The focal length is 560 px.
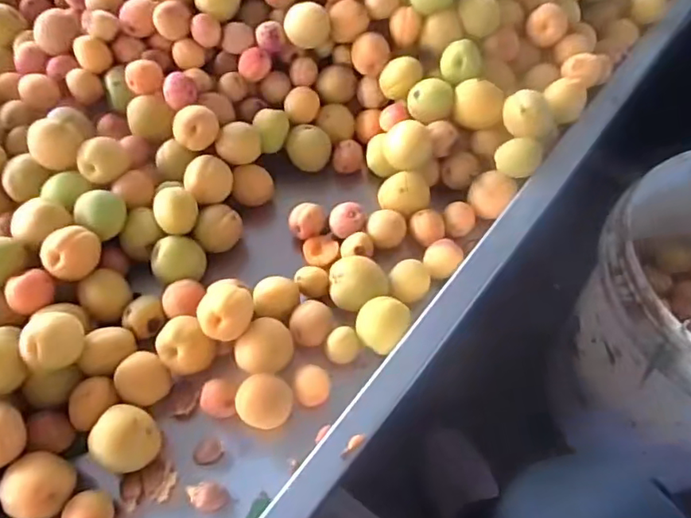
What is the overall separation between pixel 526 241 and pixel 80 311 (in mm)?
715

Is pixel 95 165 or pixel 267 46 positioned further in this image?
pixel 267 46

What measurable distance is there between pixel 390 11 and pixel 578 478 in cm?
46.1

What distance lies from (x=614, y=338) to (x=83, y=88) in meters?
0.61

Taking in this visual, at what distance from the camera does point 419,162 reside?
534 millimetres

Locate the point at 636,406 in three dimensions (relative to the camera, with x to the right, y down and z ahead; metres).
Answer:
(0.325, 0.165, 0.629)

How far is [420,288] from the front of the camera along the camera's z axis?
0.49 metres

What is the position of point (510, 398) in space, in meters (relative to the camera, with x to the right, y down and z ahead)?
(0.268, 0.226, 0.910)

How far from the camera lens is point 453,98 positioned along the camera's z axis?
0.55 metres

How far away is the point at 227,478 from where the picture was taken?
1.394 feet

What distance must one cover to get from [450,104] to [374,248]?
6.42 inches

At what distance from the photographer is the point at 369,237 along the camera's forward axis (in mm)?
518

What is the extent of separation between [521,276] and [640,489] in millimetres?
595

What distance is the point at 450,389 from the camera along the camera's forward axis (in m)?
0.88

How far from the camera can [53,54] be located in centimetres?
57.2

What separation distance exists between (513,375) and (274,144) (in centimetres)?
58.3

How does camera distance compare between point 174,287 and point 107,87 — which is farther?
point 107,87

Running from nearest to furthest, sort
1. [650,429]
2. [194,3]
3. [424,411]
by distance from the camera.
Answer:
1. [194,3]
2. [650,429]
3. [424,411]

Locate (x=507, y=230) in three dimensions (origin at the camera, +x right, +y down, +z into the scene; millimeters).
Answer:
(142, -25, 493)

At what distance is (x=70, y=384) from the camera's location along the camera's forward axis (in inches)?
17.30

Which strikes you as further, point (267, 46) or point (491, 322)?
point (491, 322)

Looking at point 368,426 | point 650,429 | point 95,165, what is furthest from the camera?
point 650,429

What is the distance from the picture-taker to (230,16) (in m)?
0.58
